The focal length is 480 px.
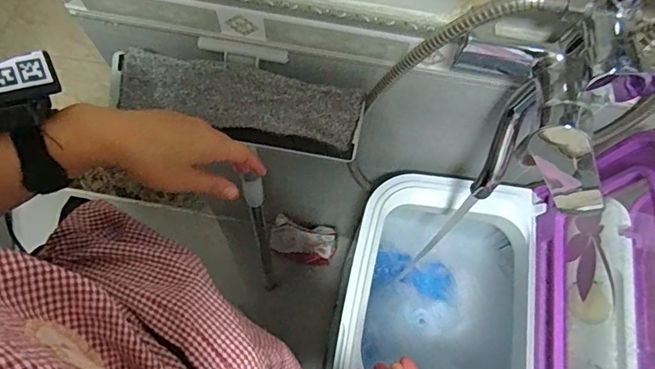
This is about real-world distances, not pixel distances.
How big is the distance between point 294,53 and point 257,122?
0.286 ft

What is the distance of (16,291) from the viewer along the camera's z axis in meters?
0.291

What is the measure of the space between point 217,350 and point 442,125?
42.0 centimetres

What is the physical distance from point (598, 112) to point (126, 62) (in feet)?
1.751

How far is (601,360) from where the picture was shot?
0.627 metres

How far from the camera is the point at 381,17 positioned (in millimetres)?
453

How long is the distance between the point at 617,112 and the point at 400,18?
0.938 feet

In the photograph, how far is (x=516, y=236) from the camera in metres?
0.710

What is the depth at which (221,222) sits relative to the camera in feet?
4.526

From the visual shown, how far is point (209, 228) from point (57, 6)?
0.945m

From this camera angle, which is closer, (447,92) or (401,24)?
(401,24)

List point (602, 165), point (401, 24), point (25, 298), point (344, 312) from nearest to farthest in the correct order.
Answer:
point (25, 298) → point (401, 24) → point (602, 165) → point (344, 312)

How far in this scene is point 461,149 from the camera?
702 millimetres

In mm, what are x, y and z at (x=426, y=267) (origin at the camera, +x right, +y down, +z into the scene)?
(216, 180, 1041)

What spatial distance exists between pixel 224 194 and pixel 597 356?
0.529m

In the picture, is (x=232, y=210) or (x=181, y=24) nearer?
(x=181, y=24)

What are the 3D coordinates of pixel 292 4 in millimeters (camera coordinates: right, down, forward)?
(-33, -170, 454)

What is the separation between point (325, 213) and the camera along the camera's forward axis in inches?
46.32

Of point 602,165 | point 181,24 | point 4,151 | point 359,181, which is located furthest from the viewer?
point 359,181

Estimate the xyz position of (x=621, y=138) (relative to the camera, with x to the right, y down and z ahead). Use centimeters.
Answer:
(34.4, -5.3, 56.0)

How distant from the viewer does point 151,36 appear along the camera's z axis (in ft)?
1.828

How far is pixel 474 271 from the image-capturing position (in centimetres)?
102.1
